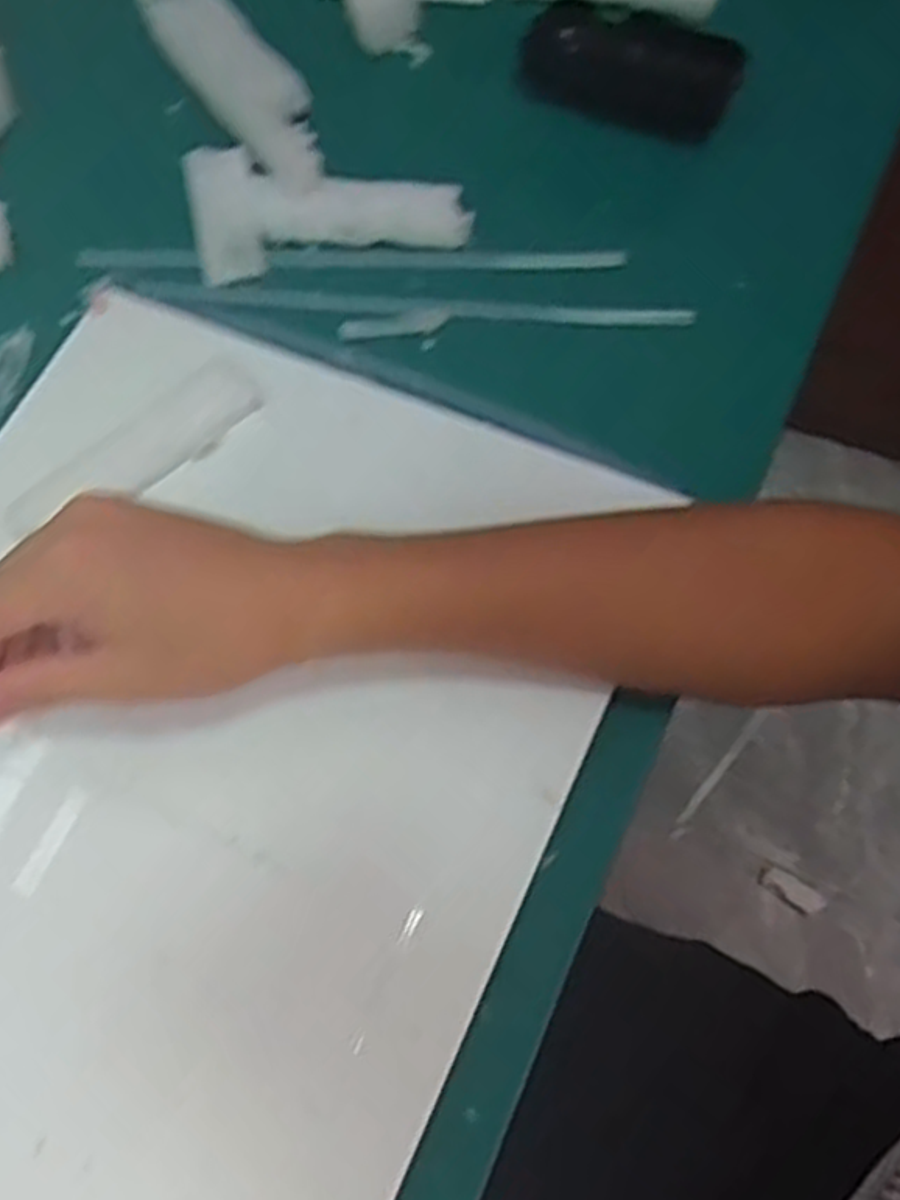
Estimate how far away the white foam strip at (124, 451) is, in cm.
47.8
